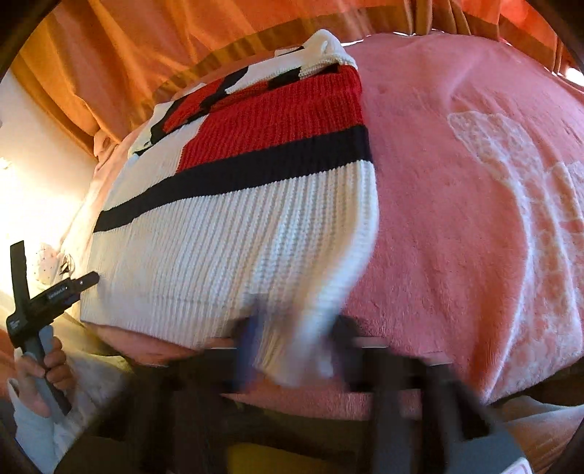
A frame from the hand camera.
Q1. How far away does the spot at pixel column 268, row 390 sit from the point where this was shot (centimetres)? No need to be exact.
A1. That's 12cm.

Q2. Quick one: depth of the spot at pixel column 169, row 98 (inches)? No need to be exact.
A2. 19in.

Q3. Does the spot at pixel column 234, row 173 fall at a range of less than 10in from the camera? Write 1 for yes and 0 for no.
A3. 1

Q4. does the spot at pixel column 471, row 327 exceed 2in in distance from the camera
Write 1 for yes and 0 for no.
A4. 1

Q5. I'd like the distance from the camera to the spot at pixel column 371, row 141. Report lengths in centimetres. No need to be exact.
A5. 17cm, roughly.

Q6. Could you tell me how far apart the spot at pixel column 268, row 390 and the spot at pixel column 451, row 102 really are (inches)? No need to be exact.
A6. Looks like 12in.

